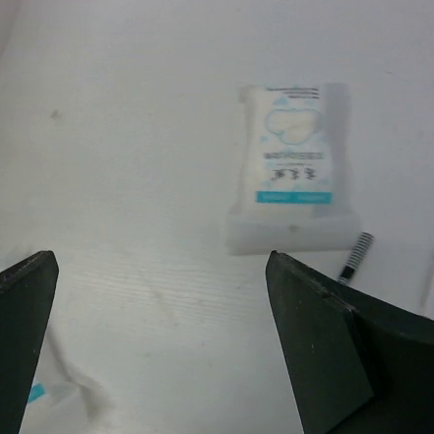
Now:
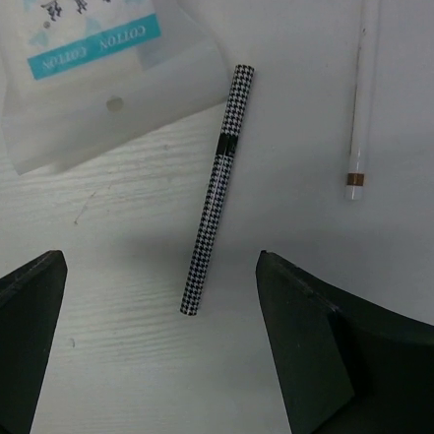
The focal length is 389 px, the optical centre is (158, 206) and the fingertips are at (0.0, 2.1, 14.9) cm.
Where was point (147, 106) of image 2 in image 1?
[309, 236]
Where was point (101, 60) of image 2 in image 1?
[294, 205]
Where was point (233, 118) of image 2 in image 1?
[355, 259]
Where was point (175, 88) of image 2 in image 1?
[328, 232]
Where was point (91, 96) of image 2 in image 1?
[281, 220]
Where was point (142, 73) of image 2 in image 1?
[312, 219]
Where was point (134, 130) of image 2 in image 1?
[295, 247]
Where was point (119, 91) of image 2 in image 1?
[297, 223]
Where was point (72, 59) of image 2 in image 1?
[279, 199]
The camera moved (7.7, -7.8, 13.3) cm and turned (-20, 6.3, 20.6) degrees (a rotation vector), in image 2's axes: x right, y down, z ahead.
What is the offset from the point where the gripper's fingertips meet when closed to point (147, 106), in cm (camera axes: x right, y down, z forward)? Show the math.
Match in image 1: (309, 236)
Lens distortion: small
With the camera's turn undone = (309, 236) rotated by (20, -6.3, -20.6) degrees = (245, 52)
Disparity in x = 245 - 147 = 98 px
Pixels from centre = 245 - 158 = 87 px
Depth = (focal length * move right - pixels from centre * move ahead) / disparity = (389 * 7.7 - 87 * 13.3) / 98 = (2995.3 - 1157.1) / 98 = 1838.2 / 98 = 18.8 cm
Right of the camera = (x - centre x) * depth / focal length = (147 - 158) * 18.8 / 389 = -0.5 cm
Down from the camera = (y - centre y) * depth / focal length = (106 - 206) * 18.8 / 389 = -4.8 cm
From the fingertips = (right, down, depth) - fingertips = (-0.5, -4.8, 18.8) - (0.0, 2.1, 14.9) = (-0.5, -6.9, 3.9) cm
Between the fingers? no
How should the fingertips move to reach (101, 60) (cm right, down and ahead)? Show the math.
Match in image 1: (294, 205)
Lens distortion: small
With the camera's turn undone = (294, 205) rotated by (20, -6.3, -20.6) degrees = (223, 24)
Disparity in x = 223 - 101 = 122 px
Pixels from centre = 223 - 158 = 65 px
Depth = (focal length * move right - pixels from centre * move ahead) / disparity = (389 * 7.7 - 65 * 13.3) / 122 = (2995.3 - 864.5) / 122 = 2130.8 / 122 = 17.5 cm
Right of the camera = (x - centre x) * depth / focal length = (101 - 158) * 17.5 / 389 = -2.6 cm
Down from the camera = (y - centre y) * depth / focal length = (60 - 206) * 17.5 / 389 = -6.6 cm
From the fingertips = (right, down, depth) - fingertips = (-2.6, -6.6, 17.5) - (0.0, 2.1, 14.9) = (-2.6, -8.7, 2.6) cm
Between the fingers? no
